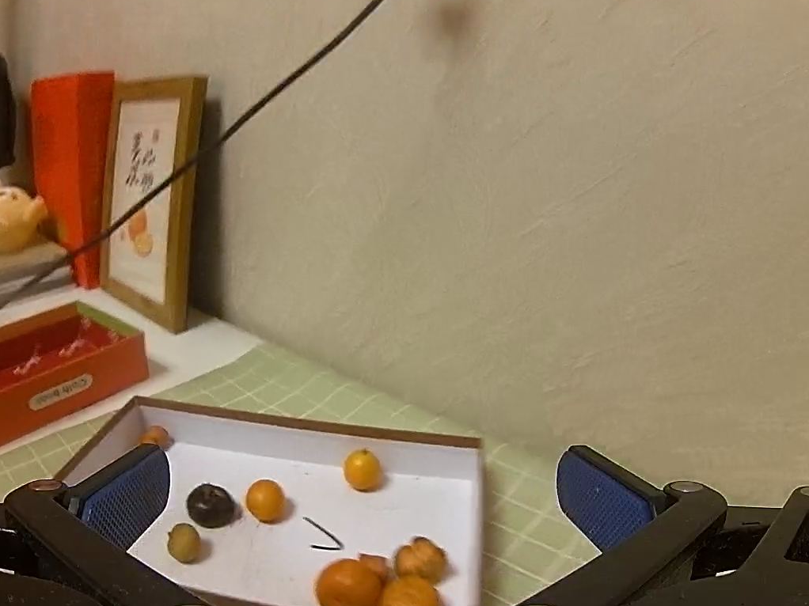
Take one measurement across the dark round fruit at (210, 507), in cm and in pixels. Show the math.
Actual size ≈ 3.8 cm
Endpoints: (193, 490), (228, 524)
Size in pixels = √((228 - 193)² + (524 - 490)²) = 49 px
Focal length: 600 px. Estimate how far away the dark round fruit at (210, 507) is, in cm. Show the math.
Distance from the camera = focal length · actual size / size in pixels = 600 · 3.8 / 49 = 46.5 cm
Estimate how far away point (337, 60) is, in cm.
60.1
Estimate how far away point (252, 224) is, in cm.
76.2
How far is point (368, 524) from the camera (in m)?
0.45
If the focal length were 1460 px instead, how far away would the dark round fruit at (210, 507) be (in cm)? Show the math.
Distance from the camera = focal length · actual size / size in pixels = 1460 · 3.8 / 49 = 113.2 cm
